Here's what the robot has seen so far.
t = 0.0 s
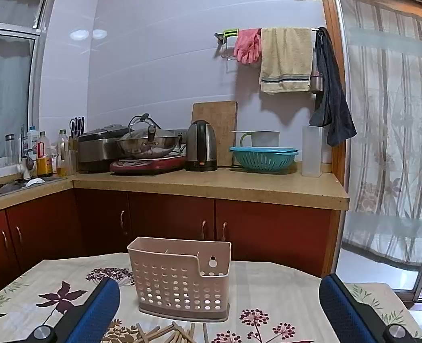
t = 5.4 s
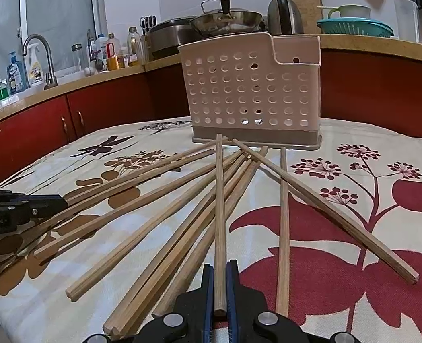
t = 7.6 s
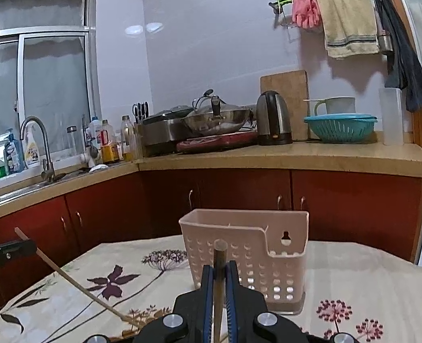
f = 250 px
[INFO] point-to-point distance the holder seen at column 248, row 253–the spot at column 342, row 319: 17.4 cm
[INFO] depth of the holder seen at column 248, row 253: 31.3 cm
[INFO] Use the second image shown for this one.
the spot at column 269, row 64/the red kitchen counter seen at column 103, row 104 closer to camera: The spot at column 269, row 64
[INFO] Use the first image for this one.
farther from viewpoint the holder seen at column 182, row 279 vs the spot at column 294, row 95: The spot at column 294, row 95
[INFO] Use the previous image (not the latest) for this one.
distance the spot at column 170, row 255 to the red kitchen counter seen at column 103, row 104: 94.7 cm
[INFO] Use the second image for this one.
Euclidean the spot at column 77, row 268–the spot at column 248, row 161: 18.9 cm
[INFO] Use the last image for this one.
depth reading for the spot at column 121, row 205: 103.3 cm
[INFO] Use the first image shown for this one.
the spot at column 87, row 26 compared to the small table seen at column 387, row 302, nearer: The small table seen at column 387, row 302
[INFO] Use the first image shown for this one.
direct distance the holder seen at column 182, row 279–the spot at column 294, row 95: 106.6 cm
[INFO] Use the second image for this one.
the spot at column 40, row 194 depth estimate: 28.5 cm
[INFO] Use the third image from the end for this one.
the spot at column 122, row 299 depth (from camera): 46.3 cm
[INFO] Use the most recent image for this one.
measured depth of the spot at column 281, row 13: 106.5 cm
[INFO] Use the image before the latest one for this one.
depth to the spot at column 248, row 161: 25.7 cm
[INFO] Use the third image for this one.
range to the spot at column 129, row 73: 168.6 cm
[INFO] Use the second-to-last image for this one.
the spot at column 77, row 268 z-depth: 14.3 cm
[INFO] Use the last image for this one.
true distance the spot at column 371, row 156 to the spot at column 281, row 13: 98.2 cm
